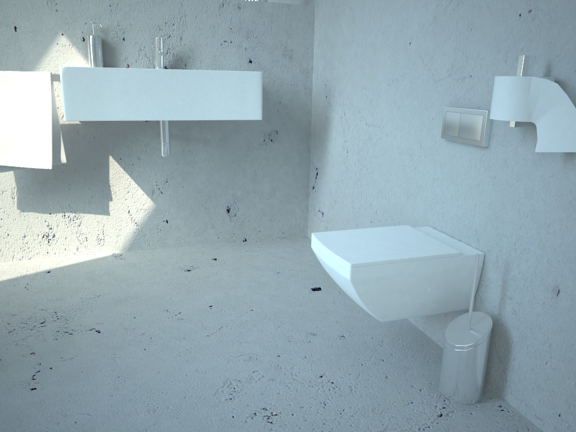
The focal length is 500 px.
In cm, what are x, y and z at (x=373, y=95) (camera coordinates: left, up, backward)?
(-35, 49, -202)

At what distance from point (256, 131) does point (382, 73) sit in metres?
0.85

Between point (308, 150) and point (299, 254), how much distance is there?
1.90ft

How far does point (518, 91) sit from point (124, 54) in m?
1.78

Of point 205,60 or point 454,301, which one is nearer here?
point 454,301

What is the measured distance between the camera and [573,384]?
1194 millimetres

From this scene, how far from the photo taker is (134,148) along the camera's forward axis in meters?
2.42

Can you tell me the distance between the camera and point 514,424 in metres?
1.32

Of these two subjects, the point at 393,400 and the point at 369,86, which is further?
the point at 369,86

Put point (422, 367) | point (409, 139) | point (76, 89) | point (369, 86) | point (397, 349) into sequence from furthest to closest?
1. point (369, 86)
2. point (76, 89)
3. point (409, 139)
4. point (397, 349)
5. point (422, 367)

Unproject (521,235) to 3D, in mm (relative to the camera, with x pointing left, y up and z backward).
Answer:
(-617, -51, -1319)

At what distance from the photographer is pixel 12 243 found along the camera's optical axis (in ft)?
7.73

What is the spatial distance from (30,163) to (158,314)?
875 mm

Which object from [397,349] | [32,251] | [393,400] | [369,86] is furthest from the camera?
[32,251]

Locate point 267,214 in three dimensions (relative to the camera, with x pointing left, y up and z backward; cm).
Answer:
(11, 1, -273)

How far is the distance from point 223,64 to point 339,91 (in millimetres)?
595

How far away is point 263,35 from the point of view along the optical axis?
2479 mm

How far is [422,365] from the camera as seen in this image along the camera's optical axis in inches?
62.1

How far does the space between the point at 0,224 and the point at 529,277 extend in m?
2.22

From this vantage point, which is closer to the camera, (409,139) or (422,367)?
(422,367)

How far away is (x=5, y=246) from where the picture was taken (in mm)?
2348

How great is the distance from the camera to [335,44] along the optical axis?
2327mm

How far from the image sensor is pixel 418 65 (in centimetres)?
171
